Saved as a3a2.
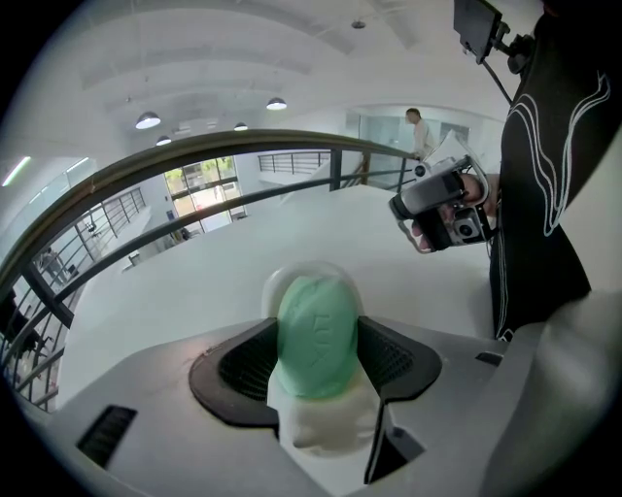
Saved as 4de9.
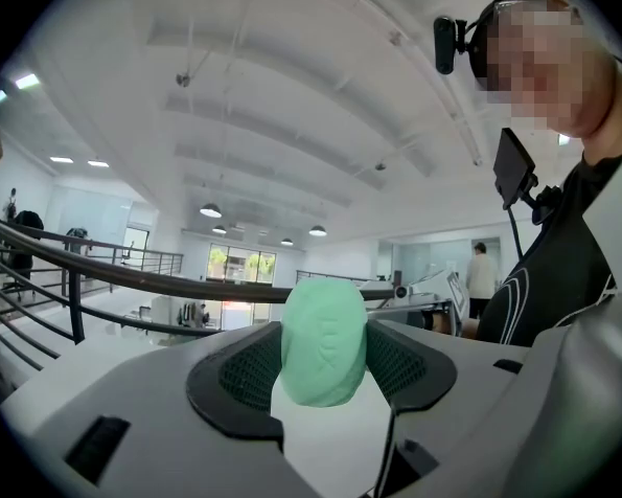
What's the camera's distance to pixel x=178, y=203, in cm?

478.8 cm

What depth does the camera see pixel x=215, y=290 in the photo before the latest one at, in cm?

21.3 cm

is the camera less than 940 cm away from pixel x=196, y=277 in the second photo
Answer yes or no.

Yes

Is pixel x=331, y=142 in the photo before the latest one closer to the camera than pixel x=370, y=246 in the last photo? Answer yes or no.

Yes

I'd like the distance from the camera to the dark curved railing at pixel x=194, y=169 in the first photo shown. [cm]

496.9 cm

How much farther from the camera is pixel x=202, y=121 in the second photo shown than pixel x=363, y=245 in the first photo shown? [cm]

214.9 cm

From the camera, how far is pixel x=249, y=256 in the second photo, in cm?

733.0 cm

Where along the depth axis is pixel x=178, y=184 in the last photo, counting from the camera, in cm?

421.7 cm

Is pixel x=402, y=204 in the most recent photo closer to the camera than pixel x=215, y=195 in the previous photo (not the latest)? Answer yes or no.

Yes

